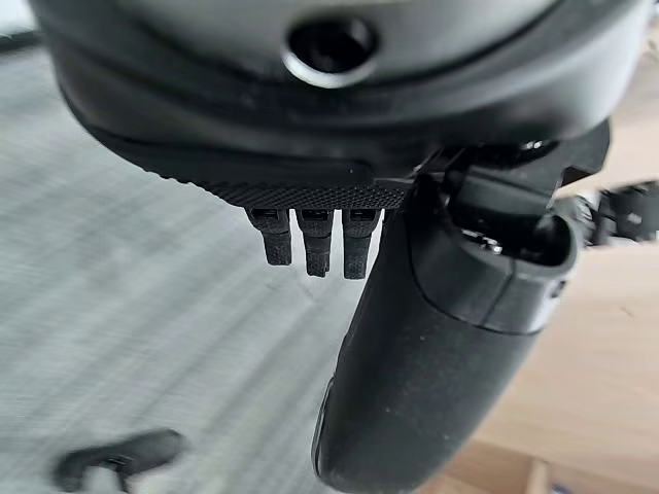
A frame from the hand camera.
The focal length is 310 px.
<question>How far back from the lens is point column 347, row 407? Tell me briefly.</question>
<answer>It's roughly 77 mm from the lens.</answer>
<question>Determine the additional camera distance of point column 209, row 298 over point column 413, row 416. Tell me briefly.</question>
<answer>Point column 209, row 298 sits 580 mm further back.</answer>
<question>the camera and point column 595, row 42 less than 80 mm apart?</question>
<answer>Yes.</answer>
